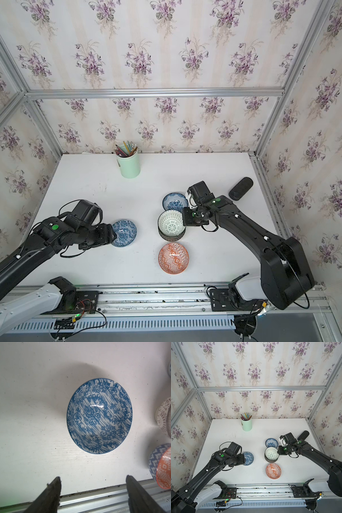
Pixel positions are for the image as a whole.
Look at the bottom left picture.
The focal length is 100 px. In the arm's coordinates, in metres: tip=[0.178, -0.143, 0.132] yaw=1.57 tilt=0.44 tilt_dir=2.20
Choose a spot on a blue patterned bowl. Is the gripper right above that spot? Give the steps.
Blue patterned bowl: at (99, 416)
Going straight down, the gripper lands at: (80, 450)
Error right in the image ≈ 0.053 m
Error up in the image ≈ 0.046 m
Image right, in the arm's axes = (cos(yaw), sin(yaw)) = (cos(1.57), sin(1.57)) = (0.001, 1.000)
Image up, in the arm's axes = (-sin(yaw), cos(yaw)) = (-1.000, 0.001)
Move = error right × image right + error up × image up = 0.053 × (0.001, 1.000) + 0.046 × (-1.000, 0.001) = (-0.046, 0.053) m
Target = tip + move = (0.178, -0.143) + (-0.046, 0.053) = (0.132, -0.090) m
Length of the move = √((-0.046)² + 0.053²) = 0.070 m
Lined up (within 0.02 m)? 0.070 ≥ 0.02, so no
